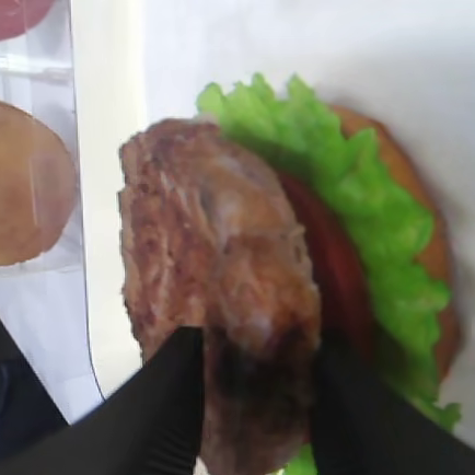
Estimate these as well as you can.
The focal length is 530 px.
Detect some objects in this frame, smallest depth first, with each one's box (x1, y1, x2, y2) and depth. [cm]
- red tomato slice: [280, 175, 375, 361], 11.9 cm
- brown bread bun: [333, 106, 462, 378], 11.9 cm

